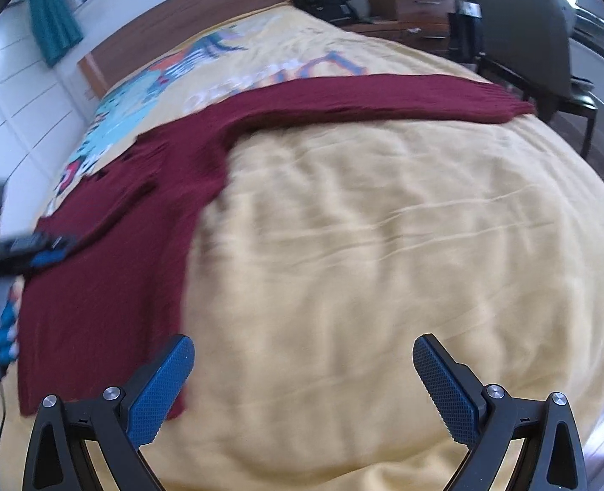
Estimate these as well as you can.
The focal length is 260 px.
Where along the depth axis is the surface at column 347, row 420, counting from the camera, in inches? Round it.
The camera is 5 in from the surface at column 347, row 420.
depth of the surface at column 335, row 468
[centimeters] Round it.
The camera is 11 cm from the surface at column 335, row 468.
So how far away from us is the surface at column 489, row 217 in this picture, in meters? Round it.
0.17 m or so.
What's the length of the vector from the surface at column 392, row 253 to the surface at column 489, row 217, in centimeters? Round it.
It comes to 9 cm.
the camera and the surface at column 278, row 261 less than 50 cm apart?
yes
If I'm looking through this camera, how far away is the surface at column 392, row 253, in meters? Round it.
Roughly 0.18 m from the viewpoint.
